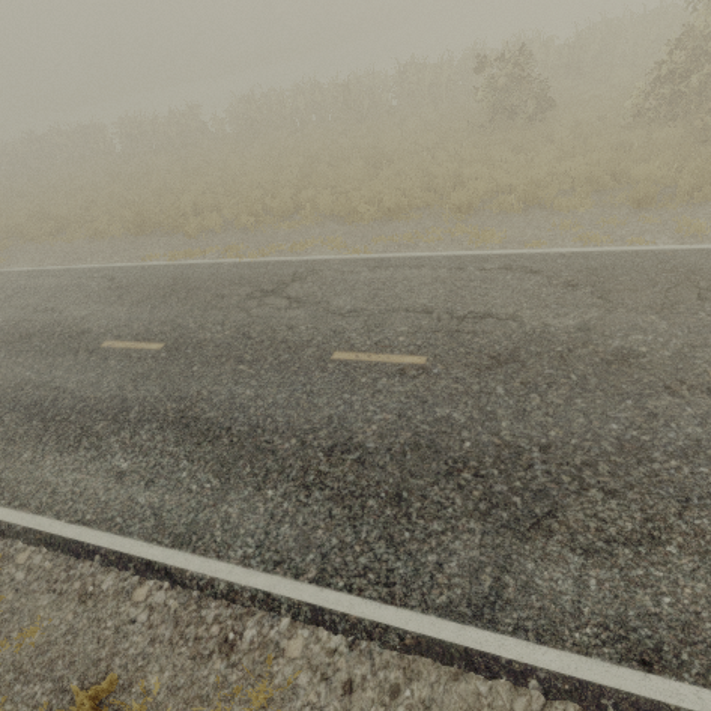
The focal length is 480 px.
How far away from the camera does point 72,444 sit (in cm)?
724

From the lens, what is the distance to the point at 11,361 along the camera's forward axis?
970 centimetres

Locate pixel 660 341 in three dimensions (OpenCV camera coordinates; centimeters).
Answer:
(404, -16, 641)

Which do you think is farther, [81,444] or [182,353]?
[182,353]

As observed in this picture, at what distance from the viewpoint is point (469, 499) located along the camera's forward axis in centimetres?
509

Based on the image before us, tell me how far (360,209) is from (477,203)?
9.25ft

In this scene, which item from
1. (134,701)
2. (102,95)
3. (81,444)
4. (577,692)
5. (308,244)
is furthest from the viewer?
(102,95)

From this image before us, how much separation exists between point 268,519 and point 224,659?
1453 mm

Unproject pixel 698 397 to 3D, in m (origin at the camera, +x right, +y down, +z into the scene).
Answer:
(3.95, 0.50, 5.53)

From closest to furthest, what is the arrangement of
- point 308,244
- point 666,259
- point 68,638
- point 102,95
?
point 68,638, point 666,259, point 308,244, point 102,95

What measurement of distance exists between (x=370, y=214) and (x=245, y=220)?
3.49 m

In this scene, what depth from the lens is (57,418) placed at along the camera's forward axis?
783cm

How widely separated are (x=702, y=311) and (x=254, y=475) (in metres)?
6.50

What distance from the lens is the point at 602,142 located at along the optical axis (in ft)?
41.4

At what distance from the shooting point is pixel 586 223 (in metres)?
10.1

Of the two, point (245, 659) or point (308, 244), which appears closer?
point (245, 659)

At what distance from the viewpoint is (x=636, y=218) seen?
32.3ft

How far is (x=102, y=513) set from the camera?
19.9ft

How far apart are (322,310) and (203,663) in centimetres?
587

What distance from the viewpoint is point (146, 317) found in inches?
395

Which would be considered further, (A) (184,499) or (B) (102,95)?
(B) (102,95)
